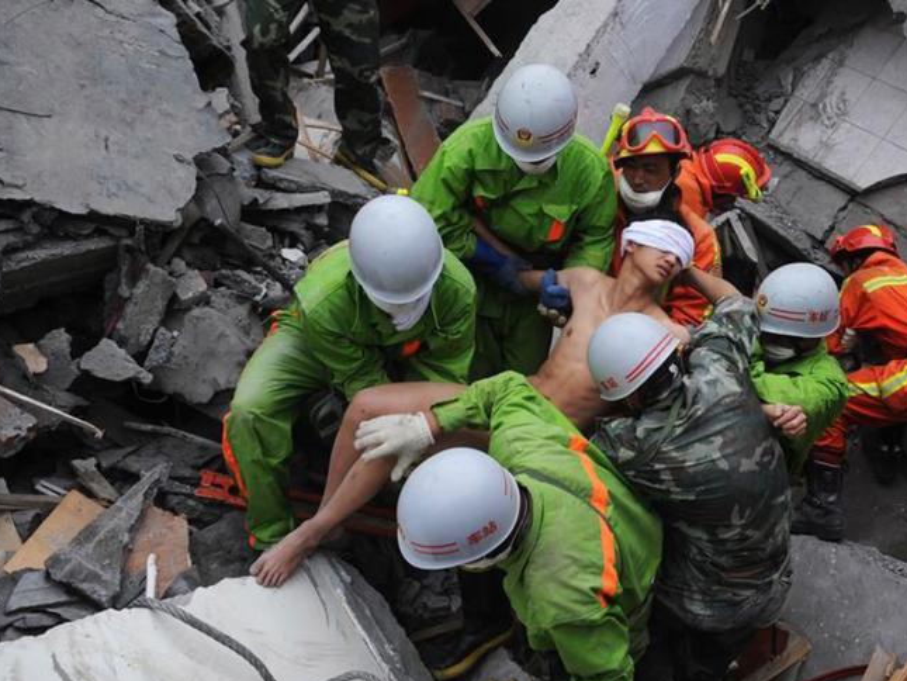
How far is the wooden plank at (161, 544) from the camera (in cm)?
393.8
